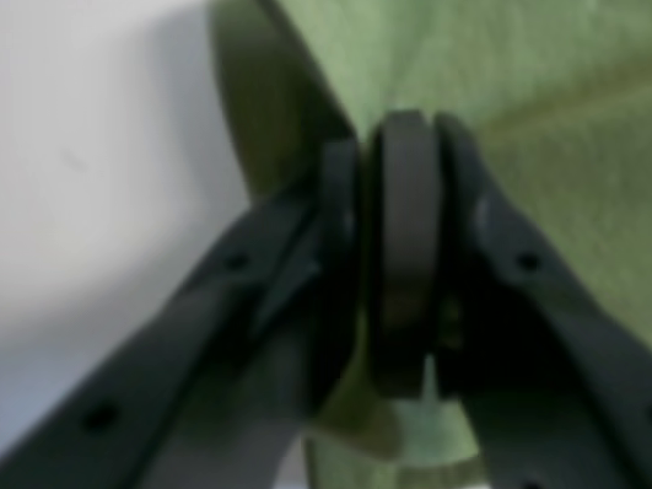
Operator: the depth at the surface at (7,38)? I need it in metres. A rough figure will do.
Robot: 0.17 metres
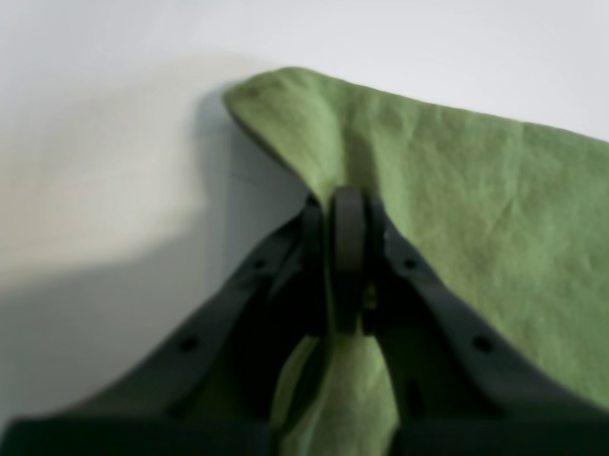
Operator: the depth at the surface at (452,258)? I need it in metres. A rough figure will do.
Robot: 0.12 metres
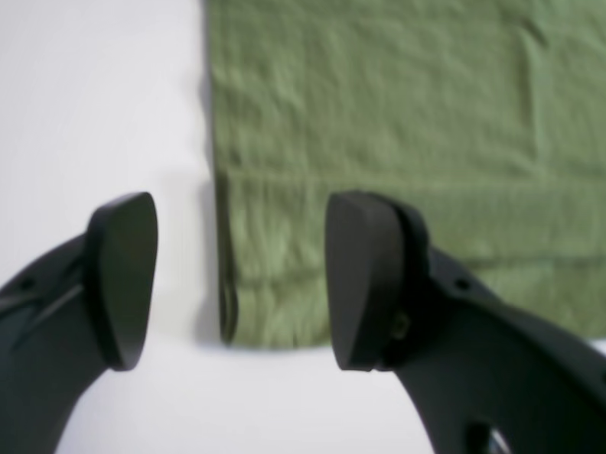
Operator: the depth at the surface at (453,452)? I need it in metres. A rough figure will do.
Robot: 0.08 metres
